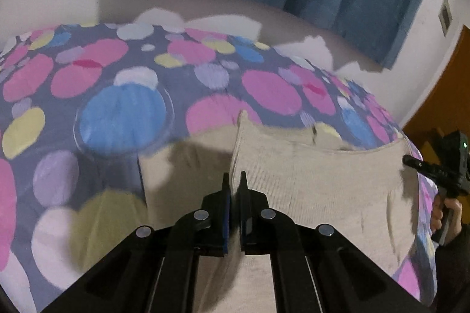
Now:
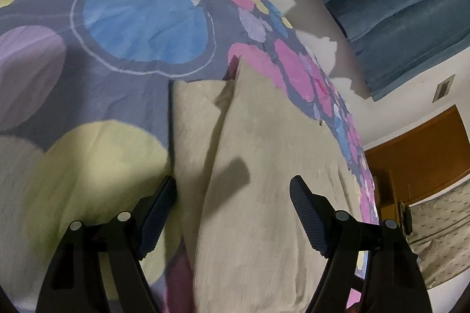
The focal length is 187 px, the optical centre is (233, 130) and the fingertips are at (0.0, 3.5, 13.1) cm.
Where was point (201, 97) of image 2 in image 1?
[161, 162]
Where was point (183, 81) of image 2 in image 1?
[146, 156]
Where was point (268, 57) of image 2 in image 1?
[231, 97]
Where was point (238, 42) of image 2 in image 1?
[197, 100]
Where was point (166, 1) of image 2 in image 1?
[129, 99]
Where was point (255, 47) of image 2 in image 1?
[215, 95]
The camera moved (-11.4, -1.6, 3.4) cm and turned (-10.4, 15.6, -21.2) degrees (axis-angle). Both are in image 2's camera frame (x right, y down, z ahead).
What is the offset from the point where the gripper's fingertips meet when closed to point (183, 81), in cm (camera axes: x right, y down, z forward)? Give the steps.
In image 1: (146, 156)
Lens distortion: too large to triangulate
Estimated depth ≈ 13.6 cm
Right of the camera ≈ -3.8 cm
Down from the camera ≈ -3.7 cm
From the fingertips = (right, down, depth) − fingertips = (-3.8, -3.7, 13.6) − (0.0, 3.5, 13.1) = (-3.8, -7.2, 0.5) cm
Would the fingertips close on that exact spot? no
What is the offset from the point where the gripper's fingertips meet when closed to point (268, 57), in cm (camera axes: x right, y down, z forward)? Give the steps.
In image 1: (231, 97)
Lens distortion: small
With the camera's turn undone = (231, 97) rotated by (10.4, -15.6, 21.2) degrees = (198, 51)
Shift in x = 198 − 268 = -70 px
Pixels from centre = 198 − 233 = -35 px
Depth = (focal length × move right − pixels from centre × move ahead) ÷ shift = (187 × (-11.4) − (-35) × 3.4) ÷ (-70) = (-2131.8 − (-119)) ÷ (-70) = -2012.8 ÷ (-70) = 28.8 cm
Right of the camera ≈ 5.8 cm
Down from the camera ≈ -12.0 cm
From the fingertips = (right, down, depth) − fingertips = (5.8, -12.0, 28.8) − (0.0, 3.5, 13.1) = (5.8, -15.5, 15.7) cm
Would the fingertips close on that exact spot? no
